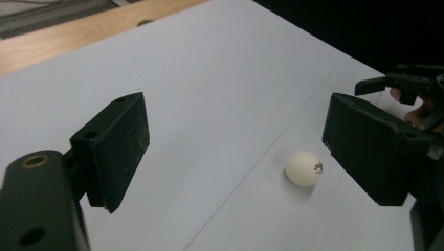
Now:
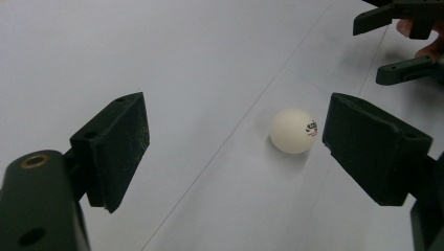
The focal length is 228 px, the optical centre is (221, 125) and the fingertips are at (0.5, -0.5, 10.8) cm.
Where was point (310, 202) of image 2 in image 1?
[314, 225]
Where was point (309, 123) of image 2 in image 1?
[317, 164]
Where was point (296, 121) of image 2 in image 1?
[307, 160]
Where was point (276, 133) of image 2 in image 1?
[290, 168]
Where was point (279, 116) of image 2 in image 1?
[293, 155]
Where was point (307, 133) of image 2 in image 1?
[315, 171]
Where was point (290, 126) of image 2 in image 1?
[302, 163]
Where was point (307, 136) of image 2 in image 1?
[314, 173]
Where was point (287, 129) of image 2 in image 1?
[299, 166]
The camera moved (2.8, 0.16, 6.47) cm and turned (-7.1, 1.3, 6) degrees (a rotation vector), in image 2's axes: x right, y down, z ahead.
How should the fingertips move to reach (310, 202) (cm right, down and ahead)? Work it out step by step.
Same point in image 1: (314, 225)
Lens distortion: small
Corrected for the turn = (314, 225) rotated by (7.1, -1.3, -6) degrees = (312, 183)
Parallax in y = 183 - 202 = -19 px
Pixels from centre = 183 - 125 = 58 px
Depth = (focal length * move down - pixels from centre * move ahead) / parallax = (228 * 0.16 - 58 * 6.47) / (-19) = (36.48 - 375.26) / (-19) = -338.78 / (-19) = 17.8 cm
Right of the camera = (x - centre x) * depth / focal length = (310 - 221) * 17.8 / 228 = 6.9 cm
Down from the camera = (y - centre y) * depth / focal length = (202 - 125) * 17.8 / 228 = 6.0 cm
From the fingertips = (right, down, depth) - fingertips = (6.9, 6.0, 17.8) - (0.5, -0.5, 10.8) = (6.4, 6.5, 7.0) cm
Is that point where the fingertips would close? no
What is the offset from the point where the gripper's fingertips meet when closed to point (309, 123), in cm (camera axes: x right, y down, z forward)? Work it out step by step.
Same point in image 1: (317, 164)
Lens distortion: small
Corrected for the turn = (317, 164) rotated by (7.1, -1.3, -6) degrees = (312, 125)
Parallax in x = 312 - 309 = 3 px, too small to triangulate
Depth by eye ≈ 18.3 cm
Right of the camera = (x - centre x) * depth / focal length = (309 - 221) * 18.3 / 228 = 7.1 cm
Down from the camera = (y - centre y) * depth / focal length = (123 - 125) * 18.3 / 228 = -0.2 cm
From the fingertips = (right, down, depth) - fingertips = (7.1, -0.2, 18.3) - (0.5, -0.5, 10.8) = (6.6, 0.3, 7.5) cm
Is that point where the fingertips would close? no
